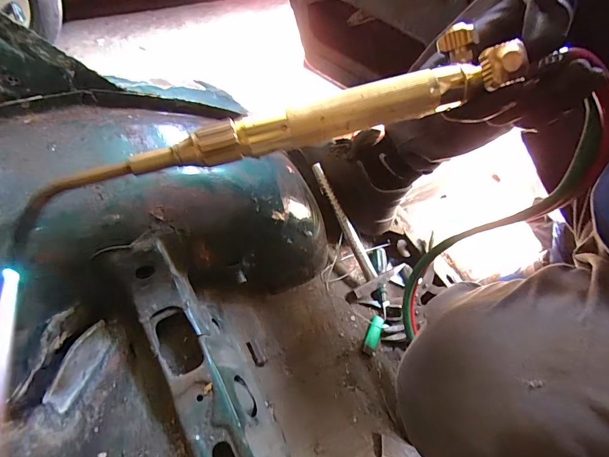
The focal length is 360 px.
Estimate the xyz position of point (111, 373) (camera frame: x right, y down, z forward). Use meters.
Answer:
(-0.203, 0.153, 0.377)

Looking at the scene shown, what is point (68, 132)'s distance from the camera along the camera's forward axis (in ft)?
1.090

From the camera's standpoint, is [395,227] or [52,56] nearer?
[52,56]

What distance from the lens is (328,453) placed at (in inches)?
19.37

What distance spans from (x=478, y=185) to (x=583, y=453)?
893 millimetres

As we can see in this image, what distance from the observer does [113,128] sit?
0.350 m

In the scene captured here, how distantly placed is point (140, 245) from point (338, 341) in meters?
0.430

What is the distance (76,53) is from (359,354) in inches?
77.10

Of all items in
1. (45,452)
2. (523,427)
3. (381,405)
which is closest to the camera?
(523,427)

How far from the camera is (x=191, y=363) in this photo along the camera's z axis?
397 mm

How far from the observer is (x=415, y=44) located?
2.501 feet

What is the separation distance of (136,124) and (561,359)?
1.314 ft

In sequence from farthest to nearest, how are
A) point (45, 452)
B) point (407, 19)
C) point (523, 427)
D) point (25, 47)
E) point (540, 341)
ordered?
point (407, 19) > point (45, 452) > point (25, 47) > point (540, 341) > point (523, 427)

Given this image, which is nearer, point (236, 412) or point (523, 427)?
point (523, 427)

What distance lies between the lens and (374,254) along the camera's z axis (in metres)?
0.766

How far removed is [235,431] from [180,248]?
19.3 cm

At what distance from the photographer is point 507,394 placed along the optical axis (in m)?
0.197

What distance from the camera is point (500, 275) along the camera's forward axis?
0.869 meters

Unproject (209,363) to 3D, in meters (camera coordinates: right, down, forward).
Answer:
(-0.100, 0.142, 0.376)

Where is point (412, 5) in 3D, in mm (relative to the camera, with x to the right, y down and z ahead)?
(218, -445, 722)

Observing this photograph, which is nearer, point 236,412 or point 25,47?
point 25,47

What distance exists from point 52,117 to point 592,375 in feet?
1.491

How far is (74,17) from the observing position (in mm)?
1887
